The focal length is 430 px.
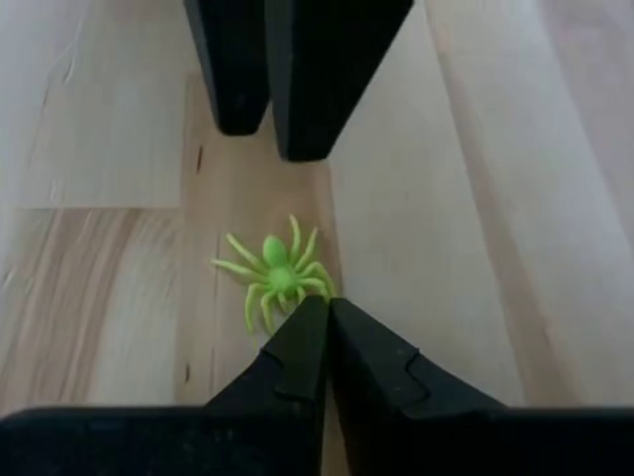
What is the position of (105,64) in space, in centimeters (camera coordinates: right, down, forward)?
(-6.5, -5.3, 12.6)

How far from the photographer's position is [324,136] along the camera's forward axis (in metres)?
0.091

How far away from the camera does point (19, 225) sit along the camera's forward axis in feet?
0.343

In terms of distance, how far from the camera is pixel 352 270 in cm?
11.4

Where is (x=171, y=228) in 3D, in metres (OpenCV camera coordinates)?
(-0.039, -0.003, 0.111)

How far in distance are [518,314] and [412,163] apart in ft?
0.168

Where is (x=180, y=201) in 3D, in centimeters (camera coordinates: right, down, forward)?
(-3.7, -1.0, 11.4)

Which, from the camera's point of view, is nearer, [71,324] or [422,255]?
[71,324]

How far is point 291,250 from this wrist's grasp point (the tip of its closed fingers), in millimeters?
20

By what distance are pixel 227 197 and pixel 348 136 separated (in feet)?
0.135

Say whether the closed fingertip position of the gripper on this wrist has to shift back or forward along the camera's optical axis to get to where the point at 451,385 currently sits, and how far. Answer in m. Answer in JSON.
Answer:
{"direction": "back", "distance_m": 0.045}

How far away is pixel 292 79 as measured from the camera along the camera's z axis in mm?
79

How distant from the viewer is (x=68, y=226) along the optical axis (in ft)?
0.349

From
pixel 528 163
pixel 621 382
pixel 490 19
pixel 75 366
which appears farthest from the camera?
pixel 490 19

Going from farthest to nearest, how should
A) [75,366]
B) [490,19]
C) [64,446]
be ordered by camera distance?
[490,19] → [75,366] → [64,446]

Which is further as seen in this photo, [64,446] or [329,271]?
[329,271]

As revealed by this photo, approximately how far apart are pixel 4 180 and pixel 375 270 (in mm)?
102

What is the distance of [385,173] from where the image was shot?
5.01 inches

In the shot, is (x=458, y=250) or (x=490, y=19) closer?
(x=458, y=250)

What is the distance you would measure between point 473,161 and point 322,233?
0.176ft

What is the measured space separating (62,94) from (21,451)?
11.7 centimetres

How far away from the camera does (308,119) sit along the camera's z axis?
0.086 metres

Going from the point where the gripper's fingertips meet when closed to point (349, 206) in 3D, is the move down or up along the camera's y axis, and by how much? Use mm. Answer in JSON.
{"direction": "up", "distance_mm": 29}

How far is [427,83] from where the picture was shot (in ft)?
0.469

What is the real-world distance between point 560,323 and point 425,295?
3.7 cm

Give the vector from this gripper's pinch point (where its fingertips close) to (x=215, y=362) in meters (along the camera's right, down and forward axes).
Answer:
(-0.027, 0.010, -0.009)

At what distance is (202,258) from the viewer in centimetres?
10.9
